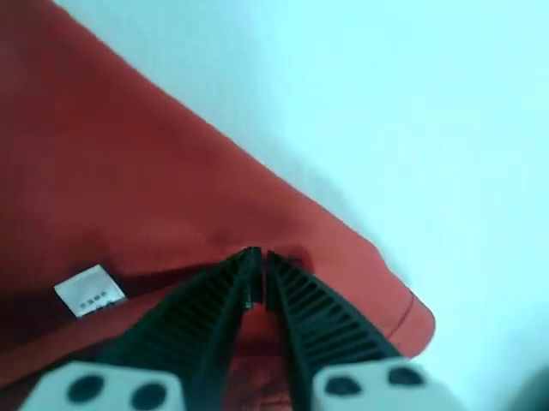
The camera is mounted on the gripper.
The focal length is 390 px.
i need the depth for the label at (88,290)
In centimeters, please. About 13.4 cm from the camera.
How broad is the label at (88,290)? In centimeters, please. About 1.8 cm, judging by the image.
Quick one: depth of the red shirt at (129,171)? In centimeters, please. Roughly 13.1 cm from the viewpoint.
